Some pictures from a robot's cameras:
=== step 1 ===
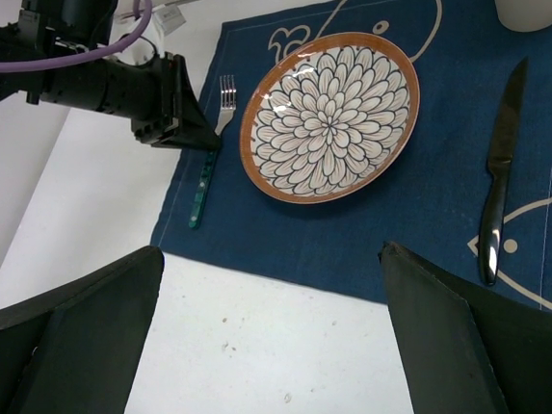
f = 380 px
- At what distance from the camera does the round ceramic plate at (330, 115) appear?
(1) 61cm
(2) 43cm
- 2
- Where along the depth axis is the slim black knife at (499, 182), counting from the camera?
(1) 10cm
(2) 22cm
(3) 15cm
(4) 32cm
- 4
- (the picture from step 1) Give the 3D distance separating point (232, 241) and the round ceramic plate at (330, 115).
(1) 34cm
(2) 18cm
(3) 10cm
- 2
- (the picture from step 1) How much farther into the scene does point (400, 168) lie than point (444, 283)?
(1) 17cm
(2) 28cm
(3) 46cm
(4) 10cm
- 2
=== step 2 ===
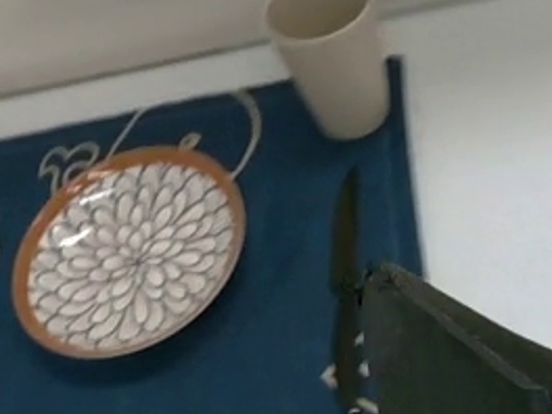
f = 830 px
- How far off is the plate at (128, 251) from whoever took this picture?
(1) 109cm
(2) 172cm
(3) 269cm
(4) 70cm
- 4
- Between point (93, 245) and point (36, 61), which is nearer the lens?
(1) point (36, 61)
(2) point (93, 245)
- 2
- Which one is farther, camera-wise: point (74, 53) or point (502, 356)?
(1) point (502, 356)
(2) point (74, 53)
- 2
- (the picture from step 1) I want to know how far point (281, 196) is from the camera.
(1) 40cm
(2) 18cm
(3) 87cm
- 1
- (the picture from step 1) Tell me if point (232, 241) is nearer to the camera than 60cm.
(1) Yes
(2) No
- 1
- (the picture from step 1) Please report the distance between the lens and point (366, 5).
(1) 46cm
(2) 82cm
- 1
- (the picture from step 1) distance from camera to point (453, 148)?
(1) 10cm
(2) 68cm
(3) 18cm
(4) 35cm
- 4
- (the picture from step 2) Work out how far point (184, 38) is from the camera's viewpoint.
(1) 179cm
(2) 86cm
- 2
